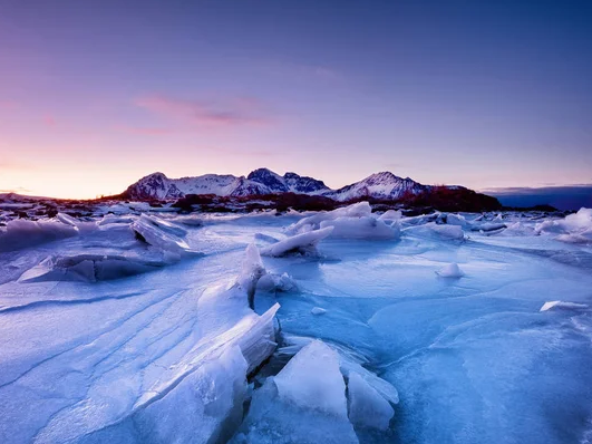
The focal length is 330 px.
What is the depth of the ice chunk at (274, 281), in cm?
288.9
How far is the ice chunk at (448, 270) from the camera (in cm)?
365.8
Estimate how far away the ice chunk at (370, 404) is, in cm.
124.2
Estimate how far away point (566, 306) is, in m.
2.397
